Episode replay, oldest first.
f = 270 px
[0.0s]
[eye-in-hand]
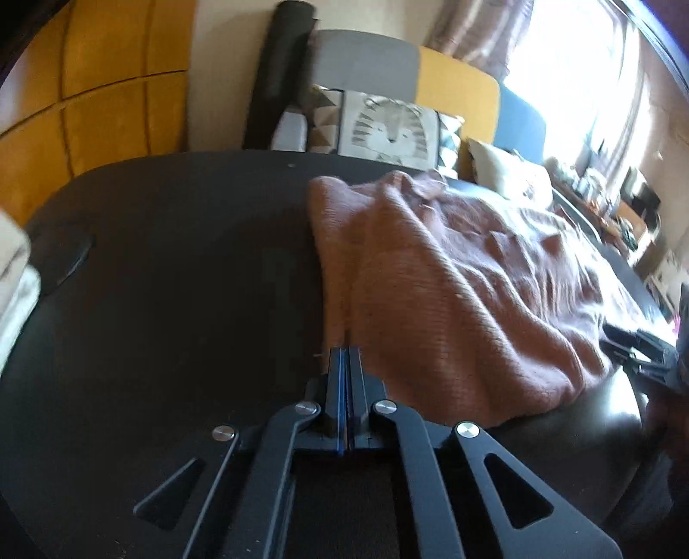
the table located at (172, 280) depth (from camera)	15.2 centimetres
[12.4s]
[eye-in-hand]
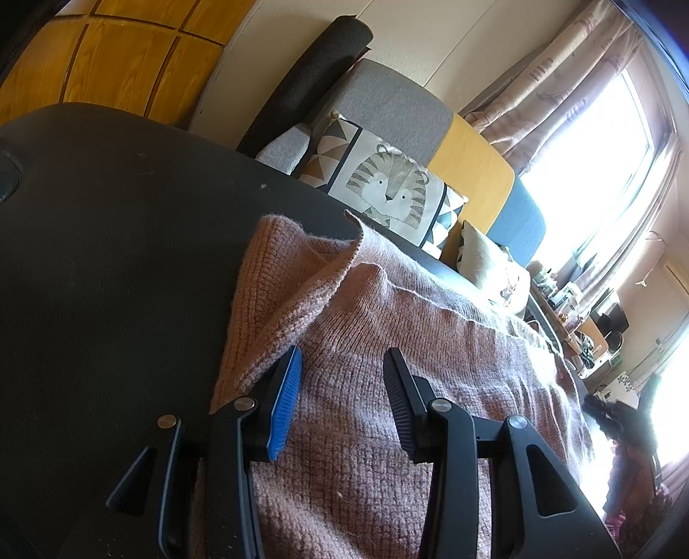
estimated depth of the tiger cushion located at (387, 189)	70.1 centimetres
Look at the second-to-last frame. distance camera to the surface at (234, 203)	22.7 centimetres
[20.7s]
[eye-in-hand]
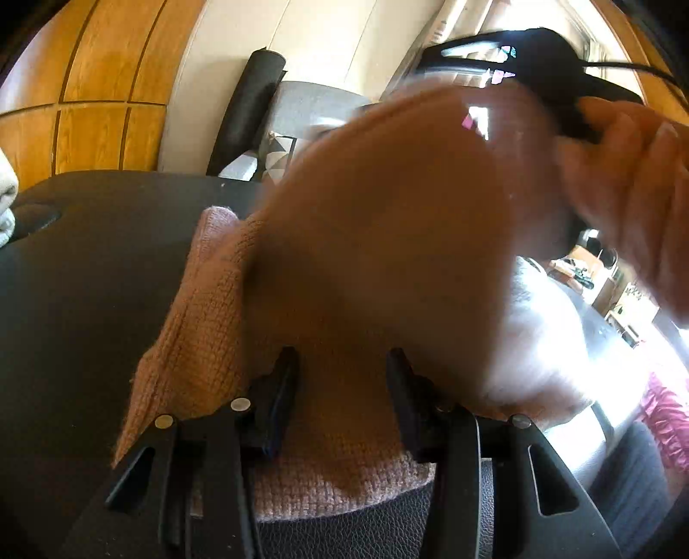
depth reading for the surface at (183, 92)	82.5 centimetres
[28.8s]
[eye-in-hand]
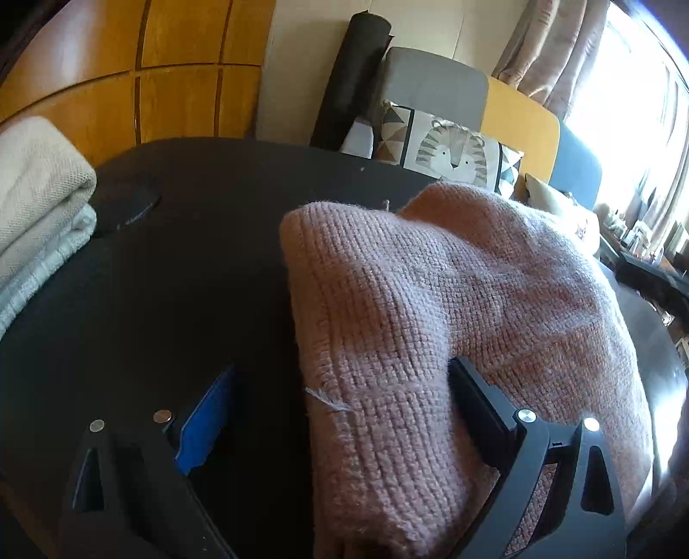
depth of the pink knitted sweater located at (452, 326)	11.2 centimetres
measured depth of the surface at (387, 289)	10.3 centimetres
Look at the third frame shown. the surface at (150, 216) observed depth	23.2 centimetres
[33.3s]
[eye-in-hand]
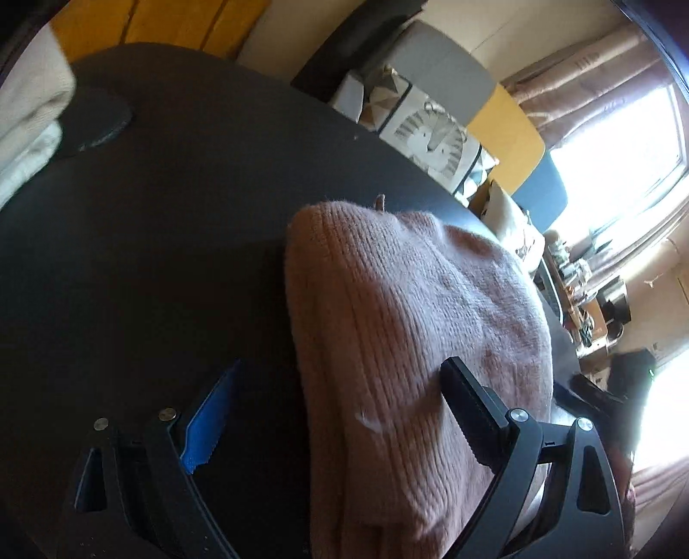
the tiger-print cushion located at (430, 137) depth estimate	70.3 centimetres
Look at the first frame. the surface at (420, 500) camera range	4.2 centimetres
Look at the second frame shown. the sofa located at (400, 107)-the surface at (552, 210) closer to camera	the sofa located at (400, 107)
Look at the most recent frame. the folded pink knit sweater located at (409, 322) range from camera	11.1 centimetres
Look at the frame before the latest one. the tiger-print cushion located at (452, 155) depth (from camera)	69.5 centimetres
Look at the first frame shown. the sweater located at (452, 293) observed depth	12.7 centimetres
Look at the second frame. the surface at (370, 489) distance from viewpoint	9.9 centimetres
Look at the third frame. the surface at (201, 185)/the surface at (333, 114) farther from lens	the surface at (333, 114)
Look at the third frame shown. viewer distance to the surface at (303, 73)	91.1 centimetres
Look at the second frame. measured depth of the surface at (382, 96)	67.6 centimetres
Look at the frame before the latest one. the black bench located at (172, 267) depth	16.5 centimetres
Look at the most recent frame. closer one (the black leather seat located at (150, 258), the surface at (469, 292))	the black leather seat located at (150, 258)
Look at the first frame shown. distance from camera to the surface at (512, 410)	10.7 centimetres
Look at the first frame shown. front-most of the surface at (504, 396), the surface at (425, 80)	the surface at (504, 396)
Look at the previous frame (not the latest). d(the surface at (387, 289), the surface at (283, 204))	18.5 centimetres
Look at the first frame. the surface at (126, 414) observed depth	8.9 centimetres
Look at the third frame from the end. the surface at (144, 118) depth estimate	69.1 centimetres
